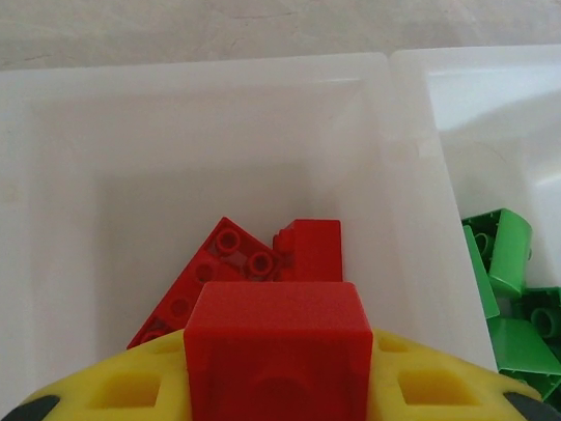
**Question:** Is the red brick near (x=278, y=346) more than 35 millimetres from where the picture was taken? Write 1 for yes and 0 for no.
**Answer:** 1

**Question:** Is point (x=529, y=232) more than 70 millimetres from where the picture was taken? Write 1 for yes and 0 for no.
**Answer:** 1

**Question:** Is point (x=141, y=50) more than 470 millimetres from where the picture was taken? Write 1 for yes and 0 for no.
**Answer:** 0

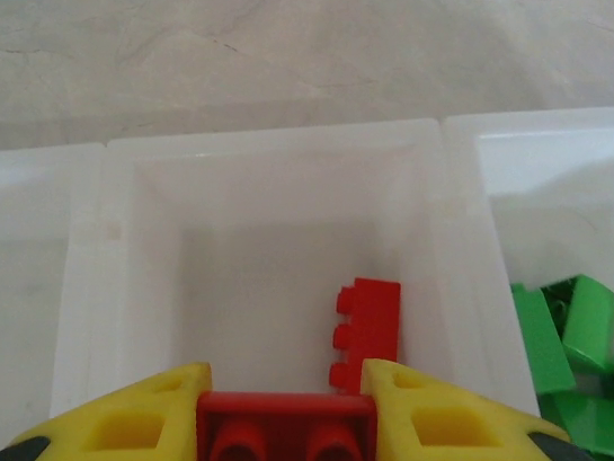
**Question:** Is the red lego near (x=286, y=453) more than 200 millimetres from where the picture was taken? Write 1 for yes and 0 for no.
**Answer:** 0

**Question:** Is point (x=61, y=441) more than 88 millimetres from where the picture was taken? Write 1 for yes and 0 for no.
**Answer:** 0

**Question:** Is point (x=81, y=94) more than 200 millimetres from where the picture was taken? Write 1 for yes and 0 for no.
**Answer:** 1

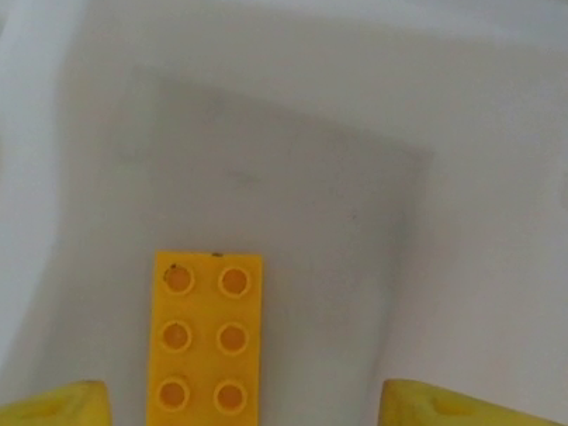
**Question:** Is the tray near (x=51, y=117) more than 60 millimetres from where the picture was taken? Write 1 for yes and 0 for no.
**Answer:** 1

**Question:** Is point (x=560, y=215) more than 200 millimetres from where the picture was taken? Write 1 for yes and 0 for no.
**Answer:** 0

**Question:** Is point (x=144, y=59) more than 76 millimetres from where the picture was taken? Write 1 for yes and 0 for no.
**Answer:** 1

